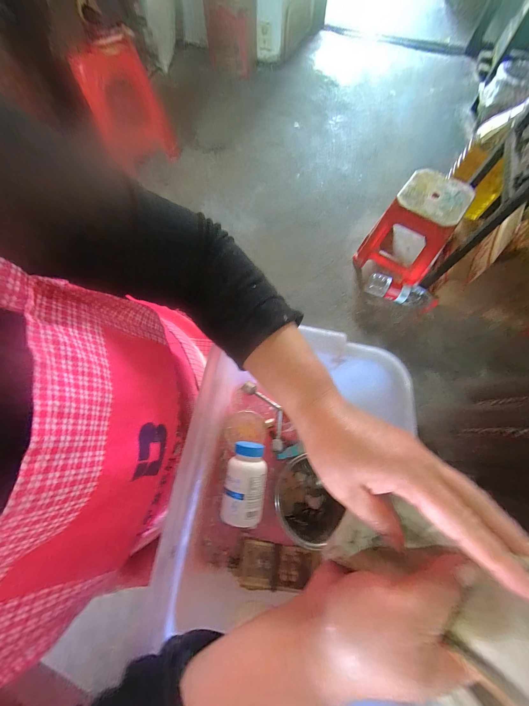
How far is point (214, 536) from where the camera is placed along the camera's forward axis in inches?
15.21

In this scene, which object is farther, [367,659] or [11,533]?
[367,659]

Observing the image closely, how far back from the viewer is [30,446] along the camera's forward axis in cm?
11.1

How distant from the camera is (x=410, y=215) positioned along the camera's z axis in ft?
3.14

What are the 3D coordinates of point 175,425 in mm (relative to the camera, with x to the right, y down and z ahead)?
(-91, 74, 245)

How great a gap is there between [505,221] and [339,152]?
1135mm

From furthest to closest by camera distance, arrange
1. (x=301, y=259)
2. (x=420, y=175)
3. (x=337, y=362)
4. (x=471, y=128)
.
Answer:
(x=471, y=128), (x=301, y=259), (x=420, y=175), (x=337, y=362)

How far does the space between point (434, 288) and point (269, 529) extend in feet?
3.88

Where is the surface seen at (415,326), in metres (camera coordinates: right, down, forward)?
(0.706, -0.126, 1.124)

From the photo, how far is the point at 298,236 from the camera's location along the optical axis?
1318 mm

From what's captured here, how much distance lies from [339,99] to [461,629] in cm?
244.1

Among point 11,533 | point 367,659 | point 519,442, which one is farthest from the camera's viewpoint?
point 519,442

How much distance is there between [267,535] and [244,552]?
4.2 cm

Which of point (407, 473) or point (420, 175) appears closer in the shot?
point (407, 473)

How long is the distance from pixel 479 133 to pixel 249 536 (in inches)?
65.76

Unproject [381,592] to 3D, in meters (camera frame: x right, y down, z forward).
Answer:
(0.071, 0.146, 0.145)

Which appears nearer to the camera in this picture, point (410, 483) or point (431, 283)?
point (410, 483)

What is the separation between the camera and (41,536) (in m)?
0.13

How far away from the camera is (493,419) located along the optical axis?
0.56 metres

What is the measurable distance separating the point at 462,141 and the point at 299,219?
139.6 cm

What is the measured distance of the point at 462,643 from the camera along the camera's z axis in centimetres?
13.0

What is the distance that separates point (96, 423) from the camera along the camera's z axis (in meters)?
0.15

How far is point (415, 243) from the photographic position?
3.952 feet
